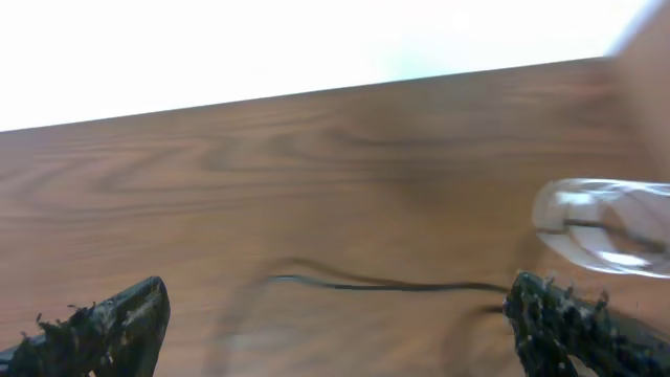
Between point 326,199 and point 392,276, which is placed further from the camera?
point 326,199

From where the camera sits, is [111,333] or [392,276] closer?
[111,333]

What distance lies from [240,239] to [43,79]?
0.982 feet

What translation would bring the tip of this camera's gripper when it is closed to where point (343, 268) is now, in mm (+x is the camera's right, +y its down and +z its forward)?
(14, 56, 283)

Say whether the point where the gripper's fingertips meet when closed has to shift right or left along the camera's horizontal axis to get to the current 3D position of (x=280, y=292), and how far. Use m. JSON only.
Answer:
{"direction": "left", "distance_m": 0.056}

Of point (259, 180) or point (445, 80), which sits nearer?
point (259, 180)

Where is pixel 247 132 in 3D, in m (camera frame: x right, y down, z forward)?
(-0.114, -0.074, 0.459)

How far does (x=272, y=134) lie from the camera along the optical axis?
0.456m

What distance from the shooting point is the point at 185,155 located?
45.0 cm

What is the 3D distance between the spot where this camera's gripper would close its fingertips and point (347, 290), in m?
0.284

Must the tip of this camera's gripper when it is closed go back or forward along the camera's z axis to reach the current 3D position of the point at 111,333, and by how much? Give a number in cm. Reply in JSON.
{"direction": "back", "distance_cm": 2.3}

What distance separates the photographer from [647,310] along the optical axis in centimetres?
34.3

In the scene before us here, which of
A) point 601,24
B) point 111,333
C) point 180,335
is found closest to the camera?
point 111,333

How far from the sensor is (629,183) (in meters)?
0.401

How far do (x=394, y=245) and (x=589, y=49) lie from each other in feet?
1.315

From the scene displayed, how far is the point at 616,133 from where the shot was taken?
43.0cm

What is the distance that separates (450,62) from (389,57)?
0.091 meters

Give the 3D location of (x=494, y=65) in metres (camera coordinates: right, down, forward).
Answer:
(0.231, -0.172, 0.479)

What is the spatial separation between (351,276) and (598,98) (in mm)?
410

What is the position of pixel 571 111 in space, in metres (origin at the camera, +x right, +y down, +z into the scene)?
(0.318, -0.100, 0.447)

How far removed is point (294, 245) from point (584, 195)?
34.6cm

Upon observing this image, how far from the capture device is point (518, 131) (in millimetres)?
439

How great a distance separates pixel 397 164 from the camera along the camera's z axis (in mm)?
428

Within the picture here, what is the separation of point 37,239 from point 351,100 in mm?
434

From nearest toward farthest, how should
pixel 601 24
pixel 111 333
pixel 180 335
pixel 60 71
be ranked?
pixel 111 333, pixel 180 335, pixel 60 71, pixel 601 24

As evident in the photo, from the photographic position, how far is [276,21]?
1.216ft

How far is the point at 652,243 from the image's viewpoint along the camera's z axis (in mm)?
371
